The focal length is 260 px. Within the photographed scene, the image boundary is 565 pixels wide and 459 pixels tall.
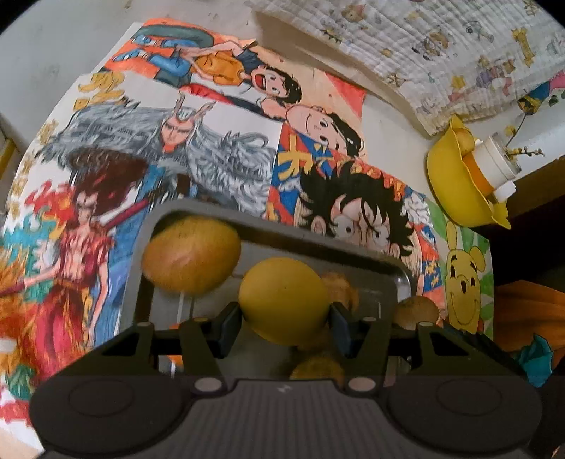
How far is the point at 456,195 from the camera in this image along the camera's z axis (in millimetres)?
354

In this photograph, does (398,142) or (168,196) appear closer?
(168,196)

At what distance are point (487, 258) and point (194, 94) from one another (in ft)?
2.00

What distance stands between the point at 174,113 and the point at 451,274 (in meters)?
0.46

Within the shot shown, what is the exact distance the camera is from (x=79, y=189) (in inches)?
6.55

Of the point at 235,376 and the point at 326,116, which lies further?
the point at 326,116

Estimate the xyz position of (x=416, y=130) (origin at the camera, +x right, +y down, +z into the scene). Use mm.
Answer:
(258, -225, 431)

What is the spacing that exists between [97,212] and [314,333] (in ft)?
0.62

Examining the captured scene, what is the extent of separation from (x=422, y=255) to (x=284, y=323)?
0.28 metres

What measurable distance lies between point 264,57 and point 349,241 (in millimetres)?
298

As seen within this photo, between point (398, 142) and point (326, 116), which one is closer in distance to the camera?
point (326, 116)

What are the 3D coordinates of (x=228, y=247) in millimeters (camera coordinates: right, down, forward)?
(-39, 2, 177)

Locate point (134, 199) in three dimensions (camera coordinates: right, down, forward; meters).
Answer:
(-0.126, -0.038, 0.190)

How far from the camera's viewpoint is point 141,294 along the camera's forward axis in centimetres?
16.8

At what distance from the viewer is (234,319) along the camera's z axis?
0.13 m

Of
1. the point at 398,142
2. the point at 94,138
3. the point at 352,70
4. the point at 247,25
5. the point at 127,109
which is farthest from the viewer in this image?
the point at 398,142

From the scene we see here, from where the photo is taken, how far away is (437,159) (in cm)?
37.1

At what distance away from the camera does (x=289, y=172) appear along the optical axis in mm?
274

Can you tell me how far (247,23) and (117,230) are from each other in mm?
307

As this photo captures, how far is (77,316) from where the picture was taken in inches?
5.92

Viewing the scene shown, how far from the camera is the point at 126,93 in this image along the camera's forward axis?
0.20 metres

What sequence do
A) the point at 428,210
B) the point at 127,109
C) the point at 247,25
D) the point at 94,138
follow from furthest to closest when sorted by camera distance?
1. the point at 428,210
2. the point at 247,25
3. the point at 127,109
4. the point at 94,138

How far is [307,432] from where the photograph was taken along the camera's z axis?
0.04 m
